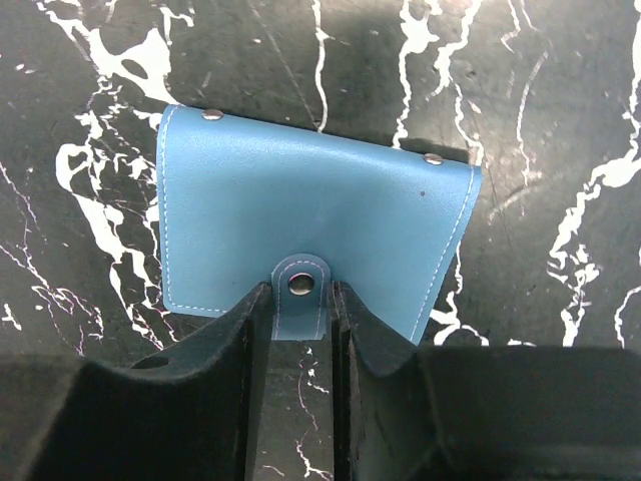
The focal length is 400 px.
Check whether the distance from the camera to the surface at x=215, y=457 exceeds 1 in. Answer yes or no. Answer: yes
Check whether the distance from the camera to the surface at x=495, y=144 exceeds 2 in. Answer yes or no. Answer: yes
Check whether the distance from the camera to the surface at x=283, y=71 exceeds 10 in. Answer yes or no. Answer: no
